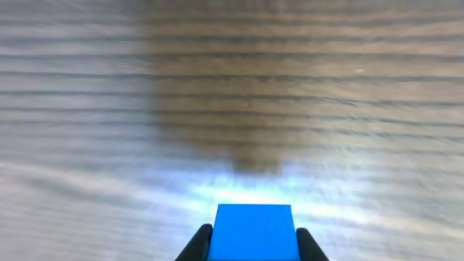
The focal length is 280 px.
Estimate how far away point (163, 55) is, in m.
0.123
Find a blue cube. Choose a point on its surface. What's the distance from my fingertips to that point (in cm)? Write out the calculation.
Where the fingertips would meet: at (254, 242), depth ≈ 9.9 cm
Blue cube: at (253, 258), depth ≈ 7.7 cm
Ahead = object depth - fingertip depth = 7.7 - 9.9 = -2.2 cm
Right of the fingertips ≈ 0.0 cm
Down from the fingertips ≈ -0.2 cm
Distance = √(ahead² + right² + down²) = √((-2.2)² + 0.0² + (-0.2)²) = 2.2 cm
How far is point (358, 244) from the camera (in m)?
0.154
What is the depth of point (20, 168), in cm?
14.0
